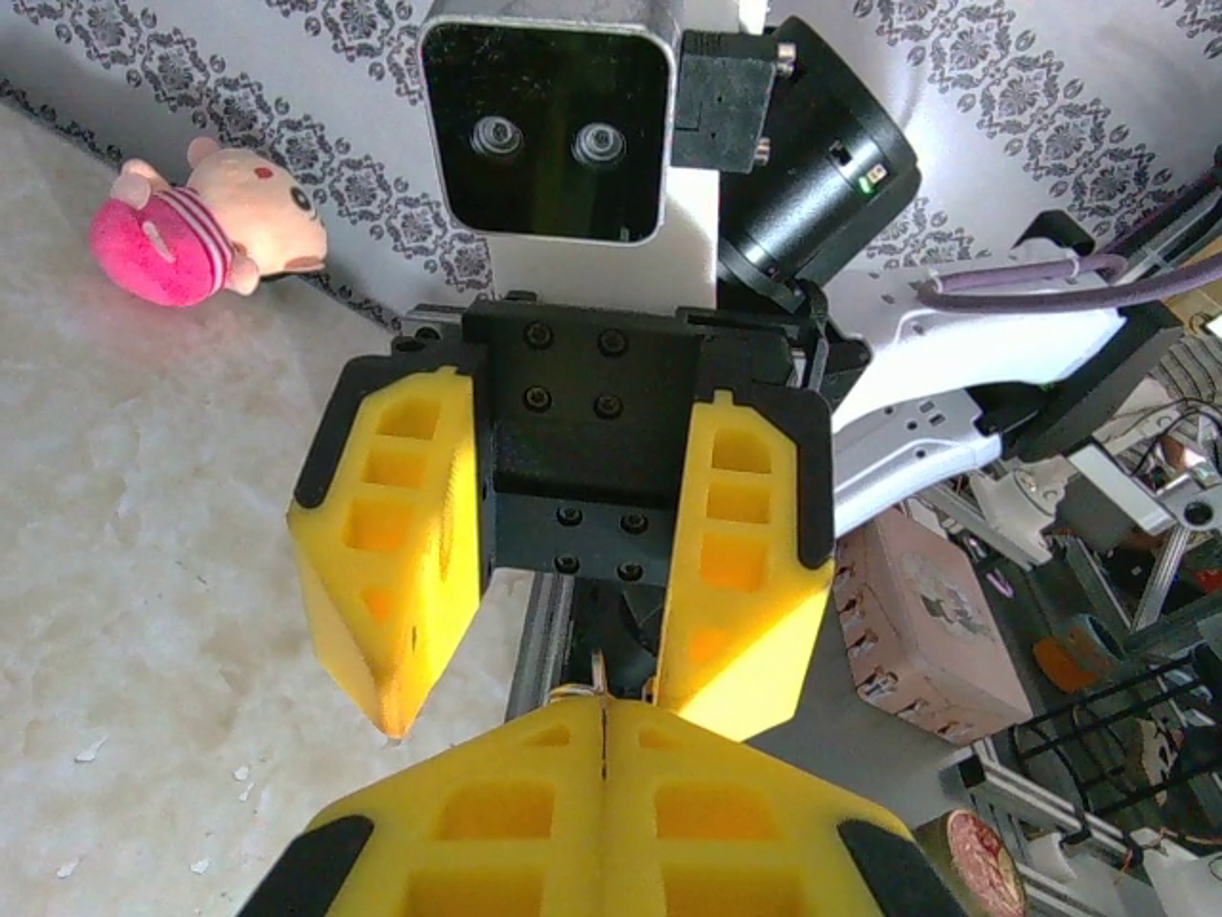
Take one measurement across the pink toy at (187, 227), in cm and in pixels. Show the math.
True span ≈ 16.0 cm
Edge pixels: (96, 258), (301, 190)
Span in the image = √((301 - 96)² + (258 - 190)²) = 216 px
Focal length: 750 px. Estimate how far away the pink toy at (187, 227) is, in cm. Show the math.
Distance from the camera = focal length × true span / span in the image = 750 × 16.0 / 216 = 55.6 cm
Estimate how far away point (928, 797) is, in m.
0.740
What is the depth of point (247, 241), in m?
0.582
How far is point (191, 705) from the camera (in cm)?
40.5
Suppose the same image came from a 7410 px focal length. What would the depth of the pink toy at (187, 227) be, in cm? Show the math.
Distance from the camera = focal length × true span / span in the image = 7410 × 16.0 / 216 = 548.9 cm
